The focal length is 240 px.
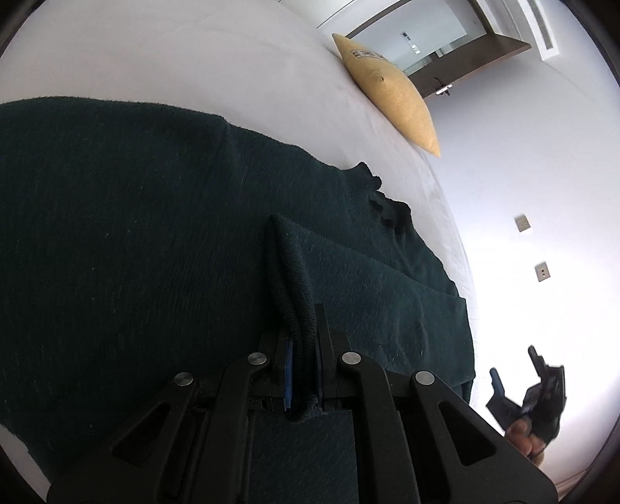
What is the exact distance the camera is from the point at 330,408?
6.9 cm

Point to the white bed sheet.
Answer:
(202,54)

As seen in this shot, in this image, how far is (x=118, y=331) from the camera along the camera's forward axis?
79 mm

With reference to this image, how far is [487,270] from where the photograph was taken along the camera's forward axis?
147.9 centimetres

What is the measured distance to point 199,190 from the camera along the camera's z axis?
0.12 meters

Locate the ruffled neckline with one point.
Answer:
(388, 209)

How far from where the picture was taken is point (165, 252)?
0.346 feet

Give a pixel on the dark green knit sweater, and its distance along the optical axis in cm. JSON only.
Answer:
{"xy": [128, 240], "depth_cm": 9.3}

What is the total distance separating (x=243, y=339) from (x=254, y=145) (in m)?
0.13

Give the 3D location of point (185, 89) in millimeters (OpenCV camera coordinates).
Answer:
(-105, -145, 157)

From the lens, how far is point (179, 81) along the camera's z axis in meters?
0.16

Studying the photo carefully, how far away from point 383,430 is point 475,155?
2.44m

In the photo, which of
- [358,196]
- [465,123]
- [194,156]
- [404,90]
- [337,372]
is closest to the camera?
[337,372]

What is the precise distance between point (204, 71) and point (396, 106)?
2.158 ft

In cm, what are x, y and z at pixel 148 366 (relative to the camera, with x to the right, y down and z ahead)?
(-6.9, 5.0, 8.2)

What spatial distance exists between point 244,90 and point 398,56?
401.3 cm

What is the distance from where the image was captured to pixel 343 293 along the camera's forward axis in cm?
16.4

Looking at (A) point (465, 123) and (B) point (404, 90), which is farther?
(A) point (465, 123)

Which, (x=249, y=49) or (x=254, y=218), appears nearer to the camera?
(x=254, y=218)

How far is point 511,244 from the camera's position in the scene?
4.448 feet

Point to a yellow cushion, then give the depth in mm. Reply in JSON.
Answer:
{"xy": [388, 88], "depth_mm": 571}
